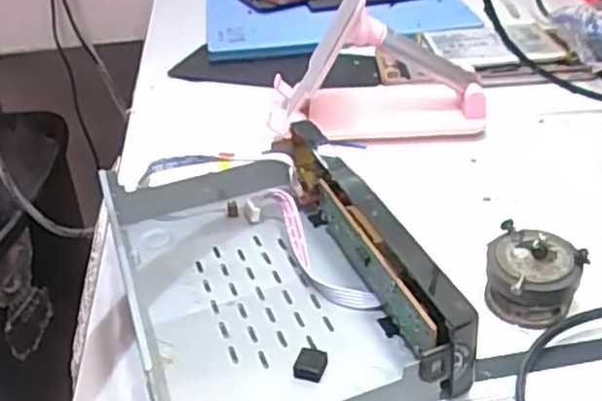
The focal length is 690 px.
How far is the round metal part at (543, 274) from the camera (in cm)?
29.1
